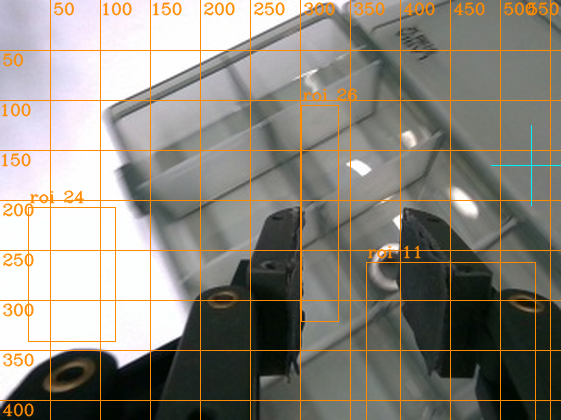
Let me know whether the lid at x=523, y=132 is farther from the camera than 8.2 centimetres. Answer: yep
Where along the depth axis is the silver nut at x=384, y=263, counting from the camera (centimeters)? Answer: The silver nut at x=384, y=263 sits 18.1 centimetres from the camera.
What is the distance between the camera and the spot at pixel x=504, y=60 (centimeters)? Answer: The distance from the camera to the spot at pixel x=504, y=60 is 21.6 centimetres.
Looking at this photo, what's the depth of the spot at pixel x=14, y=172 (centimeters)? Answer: Seen from the camera, the spot at pixel x=14, y=172 lies at a depth of 24.6 centimetres.
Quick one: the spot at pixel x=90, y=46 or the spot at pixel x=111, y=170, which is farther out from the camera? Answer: Of the spot at pixel x=111, y=170 and the spot at pixel x=90, y=46, the one farther from the camera is the spot at pixel x=90, y=46.
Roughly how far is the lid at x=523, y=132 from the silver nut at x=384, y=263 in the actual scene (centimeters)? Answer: A straight line from the lid at x=523, y=132 to the silver nut at x=384, y=263 would be 10.9 centimetres long.
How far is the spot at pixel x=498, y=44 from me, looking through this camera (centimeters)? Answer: From where the picture was taken, the spot at pixel x=498, y=44 is about 22.0 centimetres away.
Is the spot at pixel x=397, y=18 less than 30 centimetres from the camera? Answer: yep
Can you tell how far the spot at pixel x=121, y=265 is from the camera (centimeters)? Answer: The depth of the spot at pixel x=121, y=265 is 20.9 centimetres.
